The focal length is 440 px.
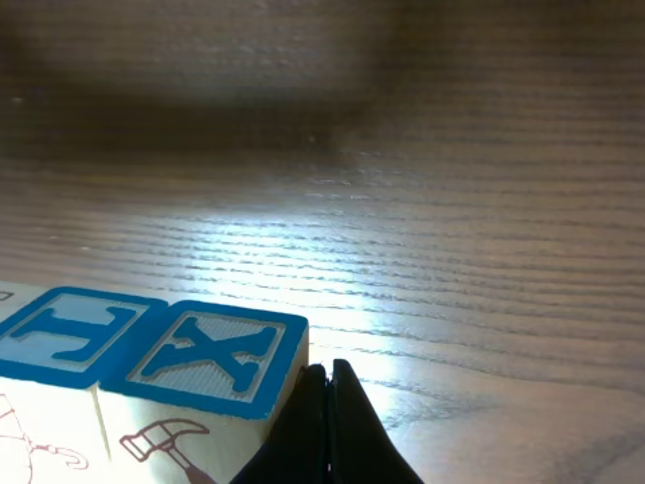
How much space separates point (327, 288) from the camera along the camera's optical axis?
168mm

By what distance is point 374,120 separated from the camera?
5.77 inches

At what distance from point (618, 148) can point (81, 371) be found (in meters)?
0.17

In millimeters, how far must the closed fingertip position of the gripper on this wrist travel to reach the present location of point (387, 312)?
79

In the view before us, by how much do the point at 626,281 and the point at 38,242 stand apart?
22.5 cm

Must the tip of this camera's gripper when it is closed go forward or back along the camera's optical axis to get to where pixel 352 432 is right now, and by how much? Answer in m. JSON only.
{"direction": "back", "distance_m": 0.029}

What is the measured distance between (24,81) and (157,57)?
5.2 cm

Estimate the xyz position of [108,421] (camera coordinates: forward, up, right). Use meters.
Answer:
(0.086, -0.036, -0.043)

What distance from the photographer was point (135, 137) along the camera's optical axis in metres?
0.16

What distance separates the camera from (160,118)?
0.15 metres

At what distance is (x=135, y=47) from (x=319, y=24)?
0.209ft

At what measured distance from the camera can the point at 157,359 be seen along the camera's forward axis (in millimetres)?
93

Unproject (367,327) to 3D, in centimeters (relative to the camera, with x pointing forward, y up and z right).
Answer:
(17.1, -3.3, 1.8)

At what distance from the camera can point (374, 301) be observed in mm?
168

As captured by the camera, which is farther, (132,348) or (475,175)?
(475,175)

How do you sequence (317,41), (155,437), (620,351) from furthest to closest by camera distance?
(620,351)
(317,41)
(155,437)

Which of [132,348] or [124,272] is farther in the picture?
[124,272]

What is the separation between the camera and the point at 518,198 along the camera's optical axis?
150 mm

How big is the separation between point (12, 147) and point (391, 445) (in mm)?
175

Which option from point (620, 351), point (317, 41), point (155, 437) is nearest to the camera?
point (155, 437)

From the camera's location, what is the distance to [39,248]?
17.6 cm

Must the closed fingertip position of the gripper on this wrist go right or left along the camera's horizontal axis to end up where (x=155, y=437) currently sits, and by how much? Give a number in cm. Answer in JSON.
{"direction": "left", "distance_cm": 3.1}

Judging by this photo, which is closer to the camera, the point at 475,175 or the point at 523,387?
the point at 475,175

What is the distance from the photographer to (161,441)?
8.5 centimetres

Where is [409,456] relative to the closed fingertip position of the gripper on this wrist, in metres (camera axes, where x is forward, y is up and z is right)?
(0.094, -0.059, 0.040)

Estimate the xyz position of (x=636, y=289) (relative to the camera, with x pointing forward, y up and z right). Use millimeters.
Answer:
(156, -17, 112)

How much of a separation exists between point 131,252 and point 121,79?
65 millimetres
